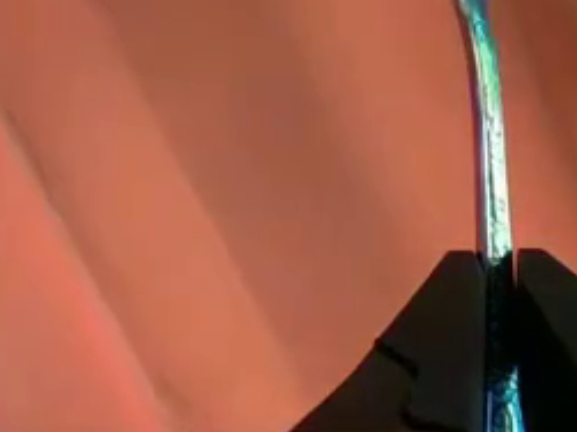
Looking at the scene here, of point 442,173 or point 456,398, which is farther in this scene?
point 442,173

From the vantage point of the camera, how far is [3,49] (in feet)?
0.481

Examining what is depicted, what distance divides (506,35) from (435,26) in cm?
1.6

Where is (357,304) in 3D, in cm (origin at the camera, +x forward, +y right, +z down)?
(16.7, 1.6, 1.9)

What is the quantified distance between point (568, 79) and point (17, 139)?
0.366 feet

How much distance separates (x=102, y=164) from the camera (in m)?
0.153

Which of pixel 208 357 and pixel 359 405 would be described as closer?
pixel 359 405

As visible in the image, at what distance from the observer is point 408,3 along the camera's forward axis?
0.534 feet

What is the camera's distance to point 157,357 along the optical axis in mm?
159

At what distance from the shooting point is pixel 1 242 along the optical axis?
15.1cm

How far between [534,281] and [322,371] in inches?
3.38

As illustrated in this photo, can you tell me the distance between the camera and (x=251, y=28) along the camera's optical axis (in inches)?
6.14

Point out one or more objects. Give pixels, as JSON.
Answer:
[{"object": "teal handle", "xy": [490, 157]}]

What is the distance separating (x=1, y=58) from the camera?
0.147m

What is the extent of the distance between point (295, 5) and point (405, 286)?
0.218ft

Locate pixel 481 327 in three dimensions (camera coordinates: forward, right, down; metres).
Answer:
(0.078, 0.021, 0.012)

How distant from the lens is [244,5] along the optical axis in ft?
0.509
